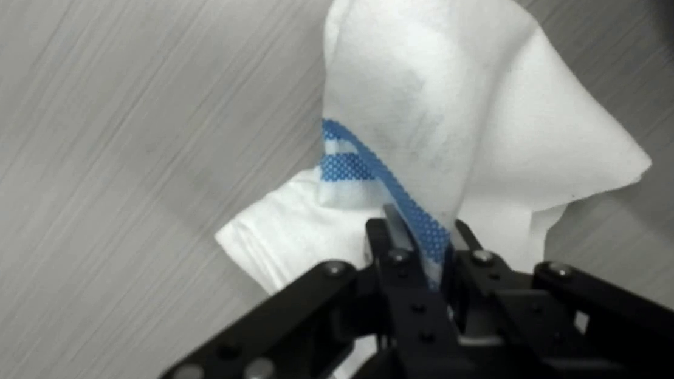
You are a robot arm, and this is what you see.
Pixel (335, 193) or pixel (197, 311), which one's closer? Tell me briefly. Pixel (335, 193) is the nearer one.
What distance is pixel (320, 135) from the camera at? Tell me briefly. Somewhere near 21 cm.
Is it the case that pixel (136, 69) lies farther from the camera than pixel (617, 157)? Yes
